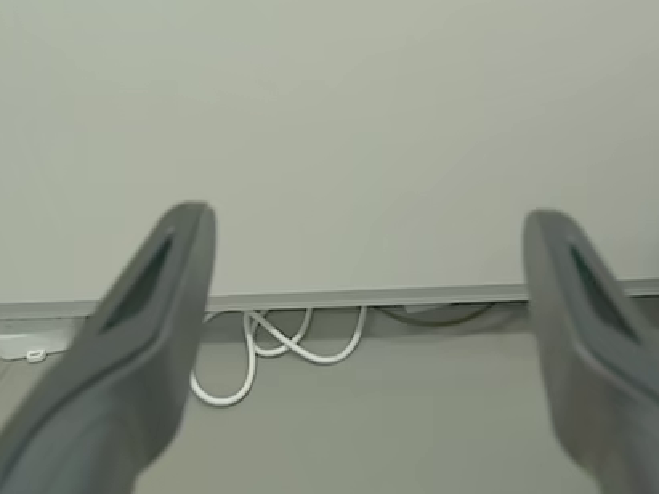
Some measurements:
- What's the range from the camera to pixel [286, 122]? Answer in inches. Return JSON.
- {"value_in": 28.1}
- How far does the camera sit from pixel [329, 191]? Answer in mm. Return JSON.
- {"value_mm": 751}
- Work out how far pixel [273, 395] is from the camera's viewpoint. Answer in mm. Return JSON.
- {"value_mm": 819}
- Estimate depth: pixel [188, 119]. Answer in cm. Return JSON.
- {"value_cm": 72.4}
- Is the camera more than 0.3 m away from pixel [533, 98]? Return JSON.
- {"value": true}
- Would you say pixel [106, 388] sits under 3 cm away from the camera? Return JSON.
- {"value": false}
